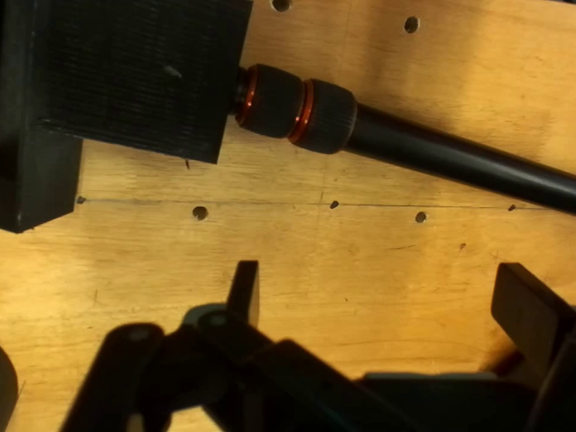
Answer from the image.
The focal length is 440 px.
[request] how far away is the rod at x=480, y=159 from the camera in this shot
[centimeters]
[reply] ~26.4 centimeters
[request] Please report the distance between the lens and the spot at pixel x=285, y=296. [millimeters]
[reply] ~322 millimeters
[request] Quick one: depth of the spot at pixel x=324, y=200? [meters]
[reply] ~0.298 meters
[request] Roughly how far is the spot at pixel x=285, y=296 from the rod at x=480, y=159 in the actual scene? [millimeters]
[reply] ~161 millimeters
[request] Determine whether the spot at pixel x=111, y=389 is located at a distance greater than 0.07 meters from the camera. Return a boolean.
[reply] true
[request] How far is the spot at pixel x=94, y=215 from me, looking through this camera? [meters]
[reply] ~0.266 meters
